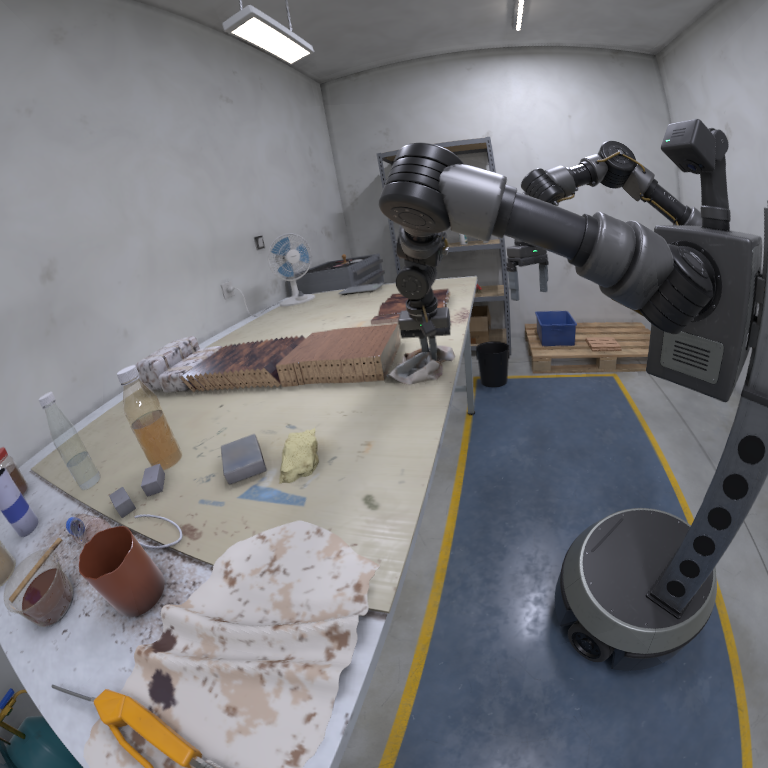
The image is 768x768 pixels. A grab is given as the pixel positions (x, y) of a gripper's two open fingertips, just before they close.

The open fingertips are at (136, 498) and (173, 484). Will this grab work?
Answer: Yes

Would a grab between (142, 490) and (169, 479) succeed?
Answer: Yes

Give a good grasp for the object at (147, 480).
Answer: [[139, 491], [172, 478]]

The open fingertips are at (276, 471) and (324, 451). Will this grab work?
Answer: Yes

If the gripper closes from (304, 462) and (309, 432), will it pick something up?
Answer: No

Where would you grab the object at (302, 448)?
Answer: [[279, 469], [323, 448]]

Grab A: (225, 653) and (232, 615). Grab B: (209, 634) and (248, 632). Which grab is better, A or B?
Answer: A

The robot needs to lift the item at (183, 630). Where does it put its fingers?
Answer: [[242, 655], [248, 617]]

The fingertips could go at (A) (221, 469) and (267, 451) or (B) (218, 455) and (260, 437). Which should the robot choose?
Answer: A

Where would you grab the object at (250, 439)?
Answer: [[221, 469], [267, 452]]

